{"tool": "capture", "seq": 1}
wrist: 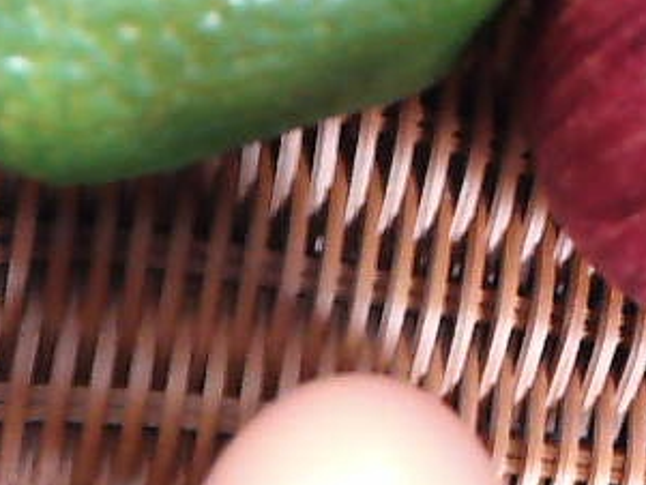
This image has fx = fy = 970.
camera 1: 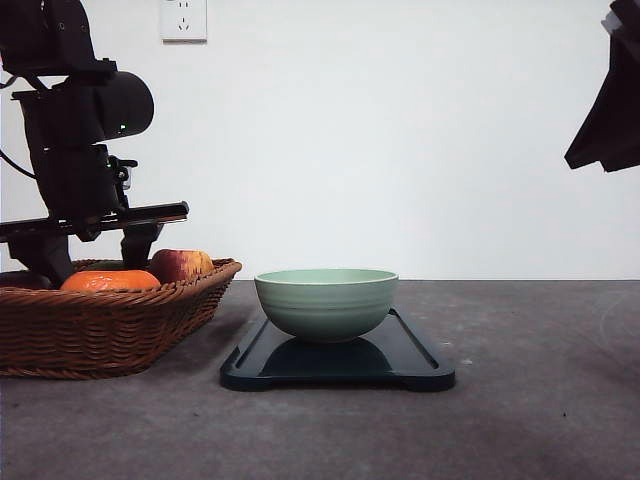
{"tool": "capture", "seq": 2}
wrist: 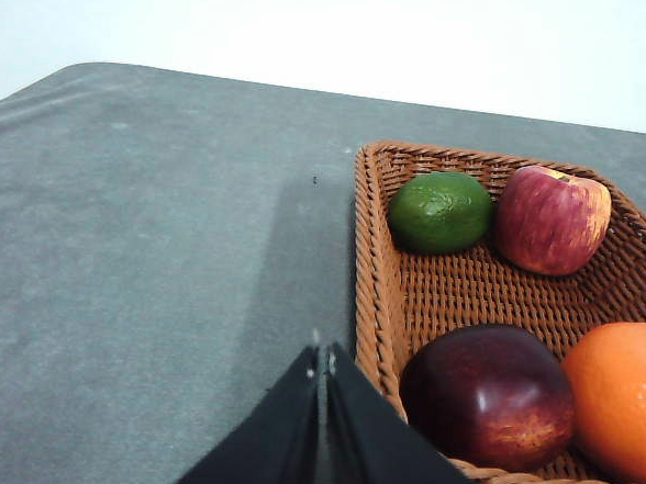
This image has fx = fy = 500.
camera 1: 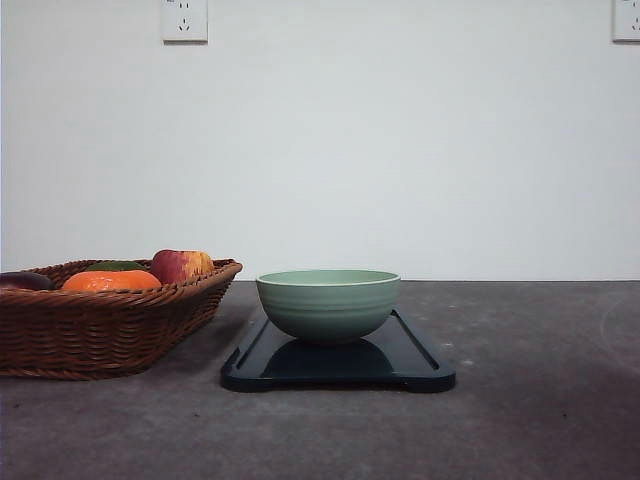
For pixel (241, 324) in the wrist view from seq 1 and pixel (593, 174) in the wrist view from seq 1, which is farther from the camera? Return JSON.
{"estimate": "pixel (241, 324) in the wrist view from seq 1"}
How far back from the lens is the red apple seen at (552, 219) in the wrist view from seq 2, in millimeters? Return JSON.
{"estimate_mm": 320}
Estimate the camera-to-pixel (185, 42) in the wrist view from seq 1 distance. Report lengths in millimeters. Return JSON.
{"estimate_mm": 88}
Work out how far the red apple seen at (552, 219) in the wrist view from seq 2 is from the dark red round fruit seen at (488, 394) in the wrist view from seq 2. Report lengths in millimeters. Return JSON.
{"estimate_mm": 172}
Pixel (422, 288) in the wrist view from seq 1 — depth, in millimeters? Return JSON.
{"estimate_mm": 141}
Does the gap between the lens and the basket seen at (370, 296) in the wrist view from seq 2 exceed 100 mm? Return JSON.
{"estimate": true}
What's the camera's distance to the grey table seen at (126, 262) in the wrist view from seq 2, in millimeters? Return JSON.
{"estimate_mm": 337}
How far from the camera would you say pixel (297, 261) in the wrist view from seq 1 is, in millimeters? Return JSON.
{"estimate_mm": 137}
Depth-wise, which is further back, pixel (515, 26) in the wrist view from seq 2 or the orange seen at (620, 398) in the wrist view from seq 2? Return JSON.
{"estimate": "pixel (515, 26) in the wrist view from seq 2"}
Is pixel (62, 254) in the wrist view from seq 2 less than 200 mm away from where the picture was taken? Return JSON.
{"estimate": false}
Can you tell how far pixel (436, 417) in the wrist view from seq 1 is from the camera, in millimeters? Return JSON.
{"estimate_mm": 112}
